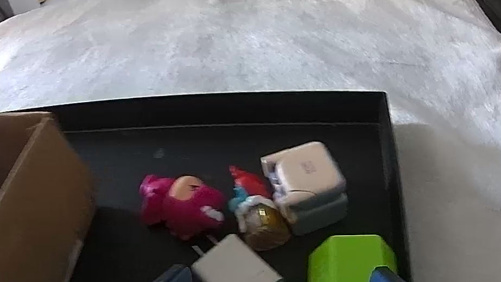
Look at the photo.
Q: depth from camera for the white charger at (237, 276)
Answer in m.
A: ~0.233 meters
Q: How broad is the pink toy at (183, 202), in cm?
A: ~4.1 centimeters
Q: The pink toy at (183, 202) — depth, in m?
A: ~0.255 meters
